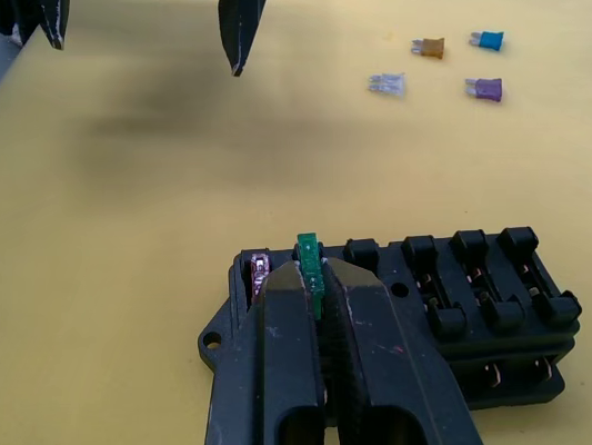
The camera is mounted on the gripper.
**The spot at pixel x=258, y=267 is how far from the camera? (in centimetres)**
About 11.8 cm from the camera.

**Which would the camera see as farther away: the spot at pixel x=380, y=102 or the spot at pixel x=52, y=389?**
It would be the spot at pixel x=380, y=102.

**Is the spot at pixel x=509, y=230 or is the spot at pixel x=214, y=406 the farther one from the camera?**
It's the spot at pixel x=509, y=230.

